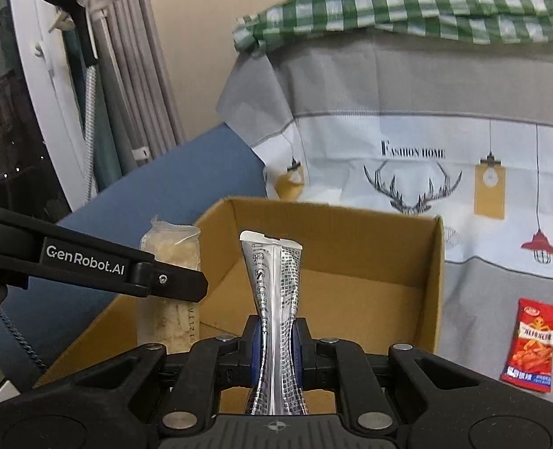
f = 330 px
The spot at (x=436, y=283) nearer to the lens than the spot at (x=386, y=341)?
Yes.
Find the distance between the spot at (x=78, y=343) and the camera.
Roughly 246 mm.
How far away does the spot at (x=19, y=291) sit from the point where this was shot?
271 mm from the camera.
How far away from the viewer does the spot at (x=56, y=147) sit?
That's 905 mm.
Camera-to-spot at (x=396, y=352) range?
It's 84 mm away.
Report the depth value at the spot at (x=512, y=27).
I'd say 402 mm.
